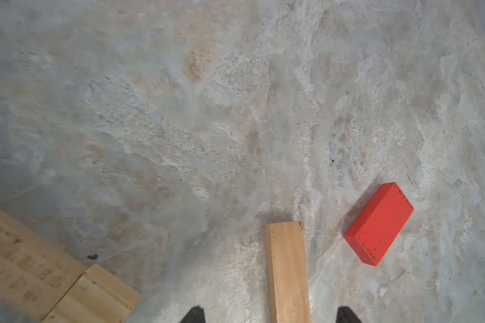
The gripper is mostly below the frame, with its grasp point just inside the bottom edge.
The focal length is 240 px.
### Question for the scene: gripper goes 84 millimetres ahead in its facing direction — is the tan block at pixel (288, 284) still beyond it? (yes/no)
no

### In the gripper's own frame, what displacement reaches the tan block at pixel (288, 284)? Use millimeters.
11 to the right; 43 down; 51 forward

